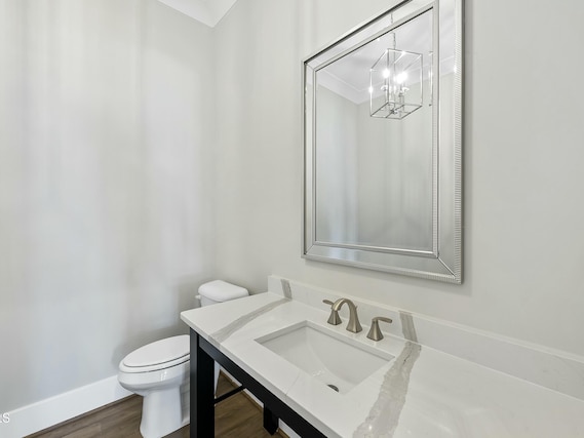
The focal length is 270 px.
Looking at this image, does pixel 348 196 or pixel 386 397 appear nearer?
pixel 386 397

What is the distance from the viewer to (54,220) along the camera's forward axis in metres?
1.63

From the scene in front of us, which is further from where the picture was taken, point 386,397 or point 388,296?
point 388,296

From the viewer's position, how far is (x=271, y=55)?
1.62 m

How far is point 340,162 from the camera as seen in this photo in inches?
49.4

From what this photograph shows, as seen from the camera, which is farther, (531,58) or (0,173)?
(0,173)

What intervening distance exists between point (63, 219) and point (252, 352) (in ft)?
4.95

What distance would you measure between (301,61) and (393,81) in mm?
582

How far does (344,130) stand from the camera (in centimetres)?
124

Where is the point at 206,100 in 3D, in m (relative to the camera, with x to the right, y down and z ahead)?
(-0.68, -0.96, 2.20)

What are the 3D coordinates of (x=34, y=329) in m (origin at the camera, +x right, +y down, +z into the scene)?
(-1.45, 0.63, 1.59)

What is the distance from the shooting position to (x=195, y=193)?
2.15 meters

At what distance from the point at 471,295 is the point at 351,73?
1020 mm

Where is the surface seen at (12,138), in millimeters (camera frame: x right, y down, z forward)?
(-1504, -433, 1527)

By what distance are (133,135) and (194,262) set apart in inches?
39.2

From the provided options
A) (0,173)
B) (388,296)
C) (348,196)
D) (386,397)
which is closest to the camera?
(386,397)

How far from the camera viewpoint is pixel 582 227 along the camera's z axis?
0.63 meters

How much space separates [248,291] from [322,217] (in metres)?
0.82

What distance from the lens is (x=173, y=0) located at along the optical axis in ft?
6.62

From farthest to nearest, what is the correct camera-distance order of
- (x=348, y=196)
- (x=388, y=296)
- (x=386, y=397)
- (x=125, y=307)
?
(x=125, y=307) > (x=348, y=196) > (x=388, y=296) > (x=386, y=397)

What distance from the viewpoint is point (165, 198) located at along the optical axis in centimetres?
202

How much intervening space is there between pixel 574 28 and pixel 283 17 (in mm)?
1327

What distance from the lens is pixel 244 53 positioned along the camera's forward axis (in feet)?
6.09
